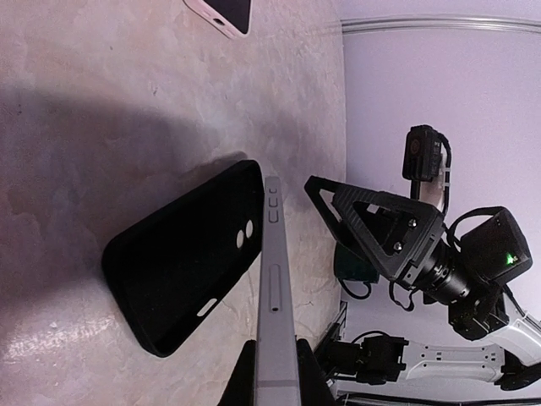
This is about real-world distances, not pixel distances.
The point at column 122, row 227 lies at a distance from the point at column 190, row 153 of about 68 millimetres.
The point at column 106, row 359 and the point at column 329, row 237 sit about 441 millimetres from each other.
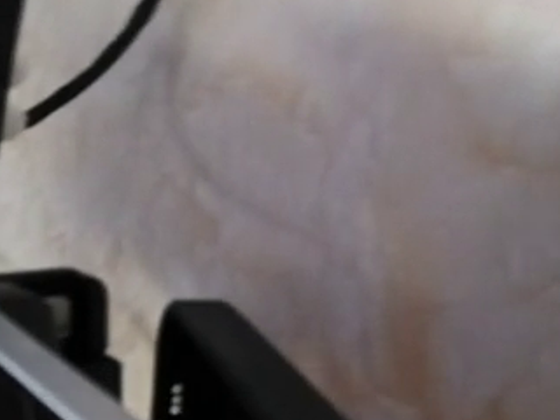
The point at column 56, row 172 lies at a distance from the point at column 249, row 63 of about 172 millimetres.
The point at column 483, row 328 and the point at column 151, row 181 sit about 173 millimetres from each other.
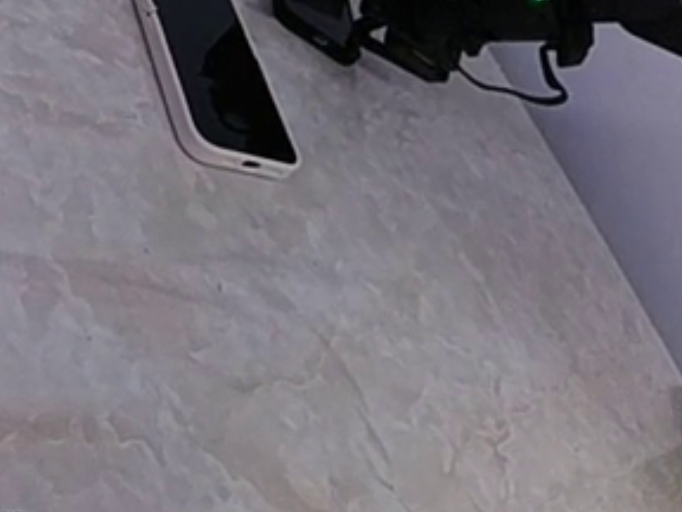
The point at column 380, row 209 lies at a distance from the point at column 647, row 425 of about 288 millimetres.
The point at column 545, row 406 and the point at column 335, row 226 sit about 180 millimetres from each other.
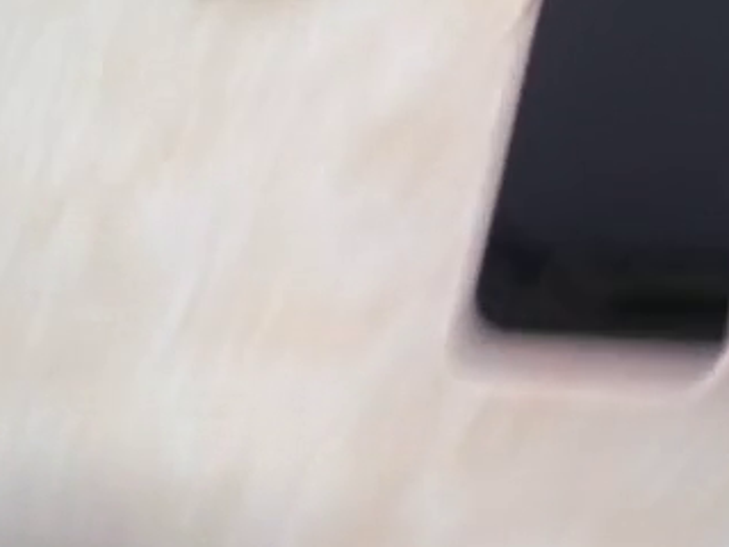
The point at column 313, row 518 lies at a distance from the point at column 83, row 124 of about 186 millimetres.
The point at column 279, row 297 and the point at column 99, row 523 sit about 86 millimetres from each other.
